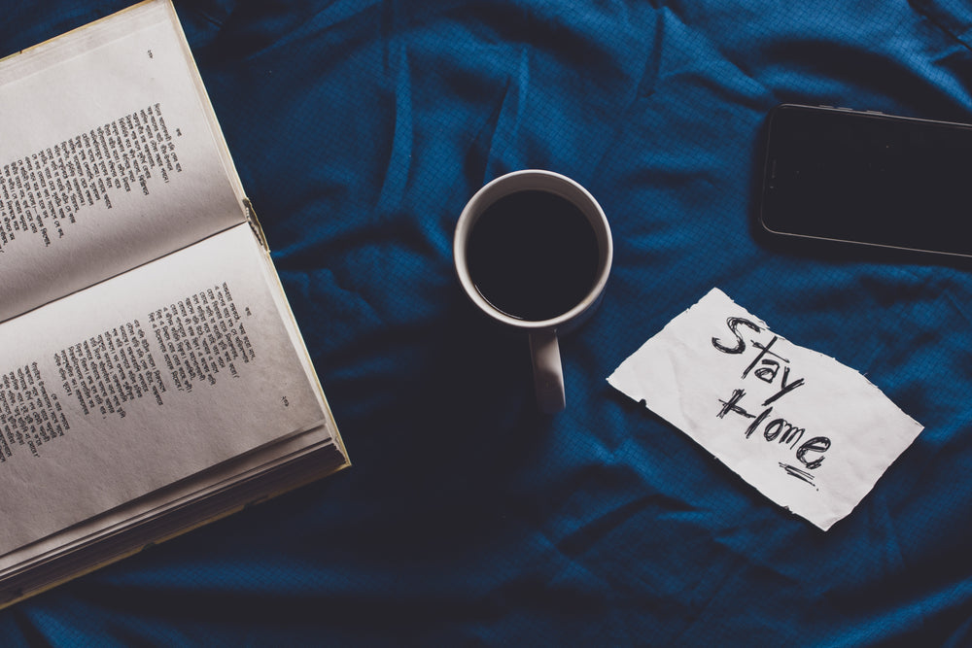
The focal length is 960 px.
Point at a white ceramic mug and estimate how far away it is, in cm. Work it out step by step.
Position in the image: (568, 317)
Endpoints: (525, 171), (556, 410)
Size in pixels = √((556 - 525)² + (410 - 171)²) = 241 px
Actual size ≈ 12.0 cm
Distance from the camera = focal length × actual size / size in pixels = 960 × 12.0 / 241 = 47.8 cm
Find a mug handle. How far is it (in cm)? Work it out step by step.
Position in the image: (547, 370)
Endpoints: (541, 330), (553, 413)
Size in pixels = √((553 - 541)² + (413 - 330)²) = 84 px
Actual size ≈ 4.1 cm
Distance from the camera = focal length × actual size / size in pixels = 960 × 4.1 / 84 = 46.9 cm
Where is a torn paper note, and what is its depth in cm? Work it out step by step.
Position in the image: (768, 408)
Endpoints: (648, 341), (885, 469)
Size in pixels = √((885 - 648)² + (469 - 341)²) = 269 px
Actual size ≈ 15.1 cm
Distance from the camera = focal length × actual size / size in pixels = 960 × 15.1 / 269 = 53.9 cm
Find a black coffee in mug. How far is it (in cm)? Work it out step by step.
Position in the image: (533, 255)
Endpoints: (472, 225), (593, 284)
Size in pixels = √((593 - 472)² + (284 - 225)²) = 135 px
Actual size ≈ 6.9 cm
Distance from the camera = focal length × actual size / size in pixels = 960 × 6.9 / 135 = 49.1 cm
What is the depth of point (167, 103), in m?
0.529
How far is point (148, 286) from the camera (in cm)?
52.3
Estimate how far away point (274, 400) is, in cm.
51.6
